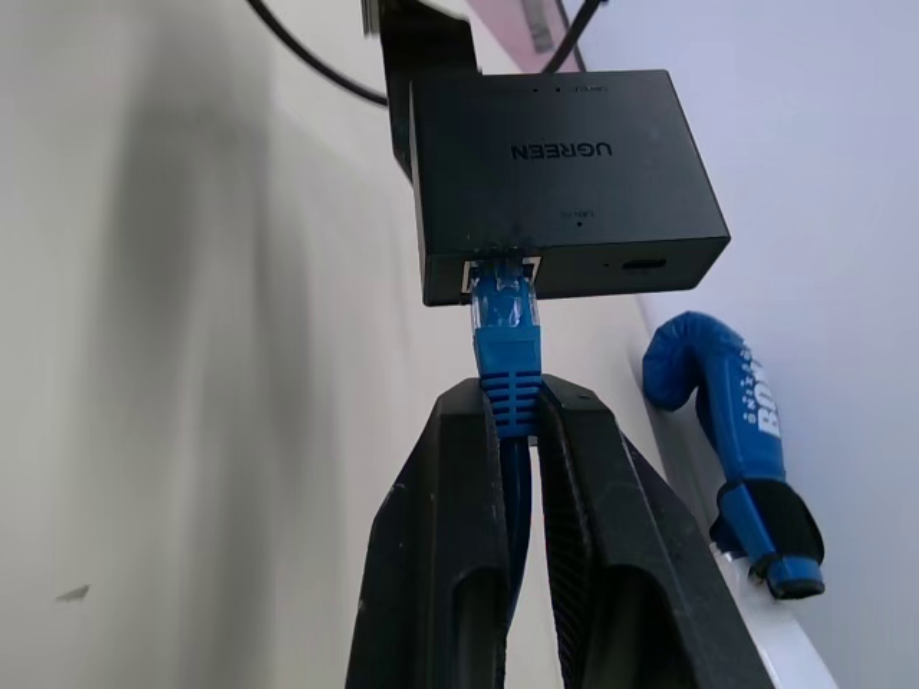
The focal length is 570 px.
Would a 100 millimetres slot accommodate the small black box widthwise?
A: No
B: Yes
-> B
